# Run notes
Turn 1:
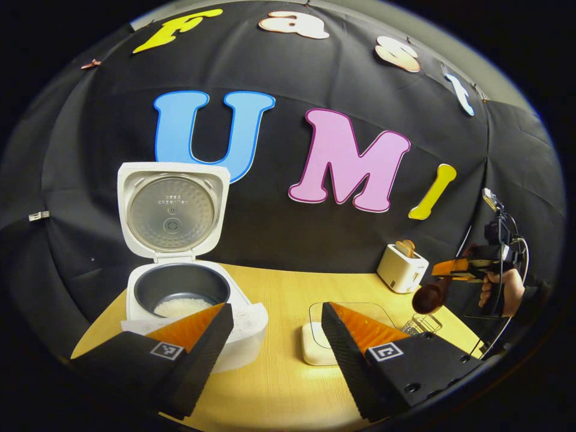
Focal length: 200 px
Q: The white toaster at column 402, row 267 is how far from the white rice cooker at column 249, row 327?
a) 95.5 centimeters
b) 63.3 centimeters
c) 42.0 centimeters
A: b
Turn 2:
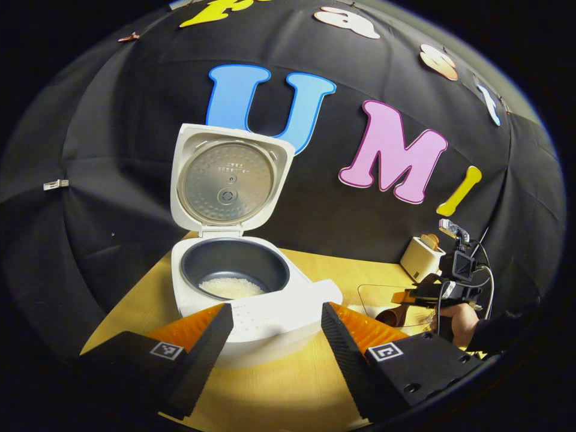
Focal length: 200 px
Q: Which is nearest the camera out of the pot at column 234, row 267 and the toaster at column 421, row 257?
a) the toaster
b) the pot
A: b
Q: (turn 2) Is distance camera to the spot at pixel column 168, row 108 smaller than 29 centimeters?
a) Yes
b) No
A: b
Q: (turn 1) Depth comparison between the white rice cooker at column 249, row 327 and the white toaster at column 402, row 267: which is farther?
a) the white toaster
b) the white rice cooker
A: a
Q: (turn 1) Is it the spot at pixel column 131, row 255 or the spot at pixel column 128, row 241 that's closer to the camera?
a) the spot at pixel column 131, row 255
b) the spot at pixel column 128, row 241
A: b
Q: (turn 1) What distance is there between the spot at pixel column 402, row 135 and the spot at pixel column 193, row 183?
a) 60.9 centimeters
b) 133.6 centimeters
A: a
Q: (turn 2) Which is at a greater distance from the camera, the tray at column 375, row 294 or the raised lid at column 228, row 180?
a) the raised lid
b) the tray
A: b
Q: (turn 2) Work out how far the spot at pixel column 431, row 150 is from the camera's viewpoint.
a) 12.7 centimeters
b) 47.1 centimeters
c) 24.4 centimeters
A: b
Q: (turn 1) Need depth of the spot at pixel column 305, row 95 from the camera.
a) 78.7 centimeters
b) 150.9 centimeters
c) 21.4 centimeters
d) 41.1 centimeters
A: d
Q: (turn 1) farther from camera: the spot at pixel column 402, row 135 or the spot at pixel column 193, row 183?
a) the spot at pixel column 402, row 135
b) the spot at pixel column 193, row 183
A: a
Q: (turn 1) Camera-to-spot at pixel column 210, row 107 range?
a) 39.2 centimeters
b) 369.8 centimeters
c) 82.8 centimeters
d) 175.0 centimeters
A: a
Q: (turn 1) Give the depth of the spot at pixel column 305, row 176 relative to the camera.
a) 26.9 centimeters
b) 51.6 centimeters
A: b
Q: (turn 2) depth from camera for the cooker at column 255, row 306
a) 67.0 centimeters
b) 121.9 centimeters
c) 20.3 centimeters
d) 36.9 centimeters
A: c
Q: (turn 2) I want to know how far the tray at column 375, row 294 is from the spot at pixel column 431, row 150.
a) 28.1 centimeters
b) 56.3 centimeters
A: b
